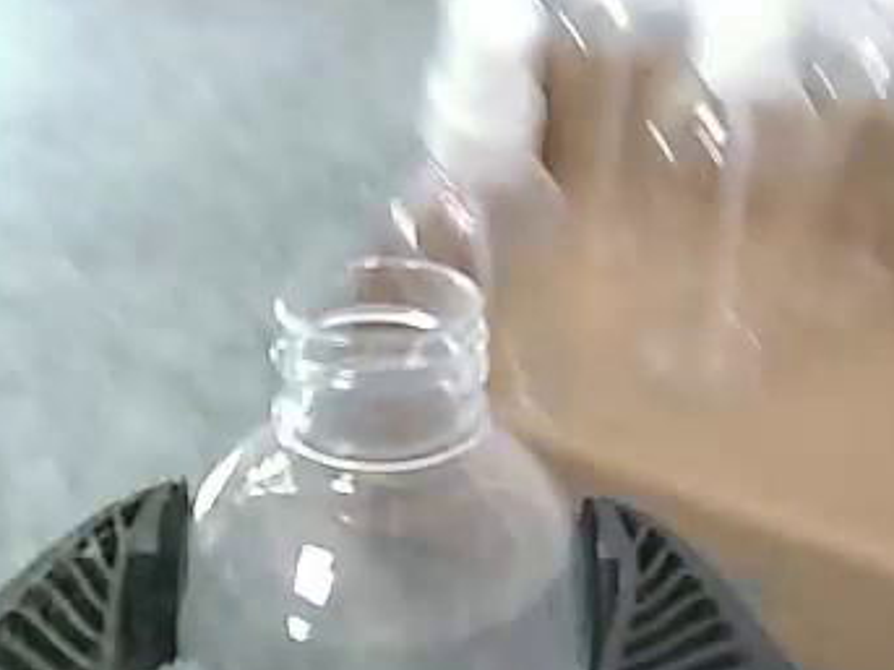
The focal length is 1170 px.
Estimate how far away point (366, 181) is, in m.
0.417
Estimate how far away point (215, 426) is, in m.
0.341
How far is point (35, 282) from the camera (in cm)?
39.4
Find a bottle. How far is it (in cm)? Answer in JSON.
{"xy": [381, 624], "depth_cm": 11.3}
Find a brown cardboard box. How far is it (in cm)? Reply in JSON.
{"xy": [840, 483], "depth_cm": 31.8}
